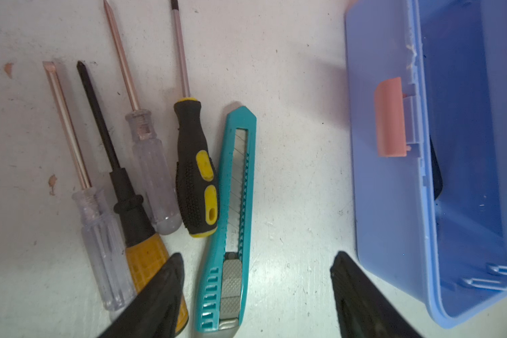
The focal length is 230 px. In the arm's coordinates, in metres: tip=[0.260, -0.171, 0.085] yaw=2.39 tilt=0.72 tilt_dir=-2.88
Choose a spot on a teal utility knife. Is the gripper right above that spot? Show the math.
Teal utility knife: at (236, 203)
Going straight down, the gripper lands at: (213, 231)
Offset right in the picture: about 0.018 m
Offset up in the picture: about 0.016 m
Picture right, in the arm's axes = (cos(yaw), sin(yaw)) = (cos(2.39), sin(2.39)) = (-0.731, 0.683)
Picture up, in the arm's axes = (-sin(yaw), cos(yaw)) = (-0.683, -0.731)
Move = offset right * picture right + offset up * picture up = 0.018 * (-0.731, 0.683) + 0.016 * (-0.683, -0.731) = (-0.024, 0.001) m
Target = tip + move = (0.260, -0.171) + (-0.024, 0.001) = (0.236, -0.170) m
Length of the move = sqrt((-0.024)^2 + 0.001^2) = 0.024 m
Lined up (within 0.02 m)? 0.024 >= 0.02, so no
